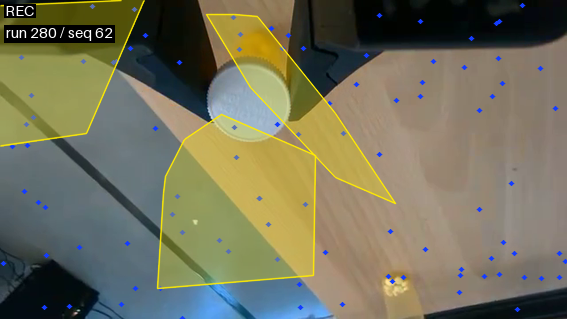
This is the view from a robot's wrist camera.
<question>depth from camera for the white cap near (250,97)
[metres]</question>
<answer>0.09 m</answer>
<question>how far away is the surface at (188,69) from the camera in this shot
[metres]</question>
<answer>0.07 m</answer>
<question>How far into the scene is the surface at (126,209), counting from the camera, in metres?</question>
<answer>1.67 m</answer>
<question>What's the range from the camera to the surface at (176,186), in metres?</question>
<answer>1.53 m</answer>
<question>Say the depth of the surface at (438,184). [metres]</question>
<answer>0.17 m</answer>
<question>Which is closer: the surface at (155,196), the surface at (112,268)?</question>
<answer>The surface at (155,196)</answer>
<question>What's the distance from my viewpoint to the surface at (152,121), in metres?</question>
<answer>1.33 m</answer>
